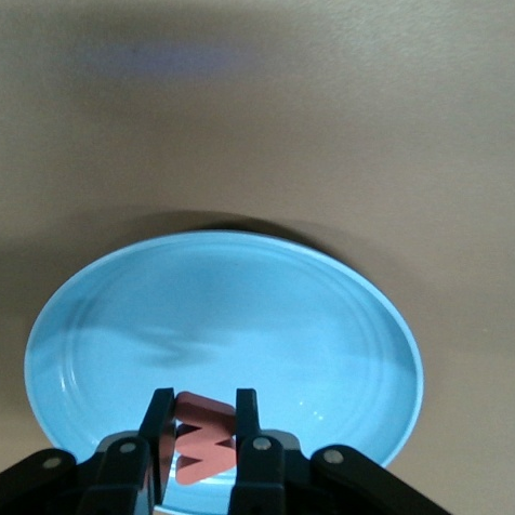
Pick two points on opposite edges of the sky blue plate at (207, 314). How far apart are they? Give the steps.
Actual size ≈ 17.9 cm
Edge pixels: (28, 344), (417, 349)
Size in pixels = sqrt((417 - 28)^2 + (349 - 344)^2) = 389 px
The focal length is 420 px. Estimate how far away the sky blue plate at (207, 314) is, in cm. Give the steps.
Depth = focal length * actual size / size in pixels = 420 * 17.9 / 389 = 19.3 cm
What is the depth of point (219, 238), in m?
0.164
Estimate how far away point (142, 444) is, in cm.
11.7
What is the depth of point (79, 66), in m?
0.159
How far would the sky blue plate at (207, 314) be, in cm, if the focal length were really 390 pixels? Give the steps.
Depth = focal length * actual size / size in pixels = 390 * 17.9 / 389 = 17.9 cm
